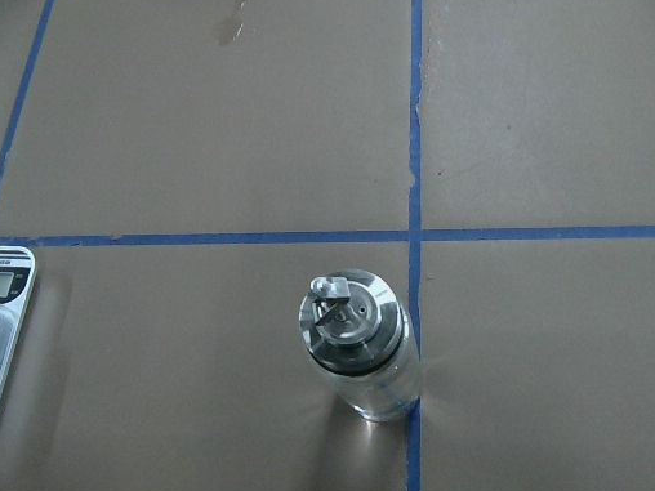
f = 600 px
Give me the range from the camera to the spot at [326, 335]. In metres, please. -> approx. 0.288 m
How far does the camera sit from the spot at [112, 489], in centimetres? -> approx. 44.3 cm
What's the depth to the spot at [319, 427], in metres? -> approx. 0.437 m
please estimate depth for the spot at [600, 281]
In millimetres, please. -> approx. 447 mm
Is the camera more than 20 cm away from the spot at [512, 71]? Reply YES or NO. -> YES
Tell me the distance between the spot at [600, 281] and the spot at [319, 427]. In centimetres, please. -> approx. 23.9 cm
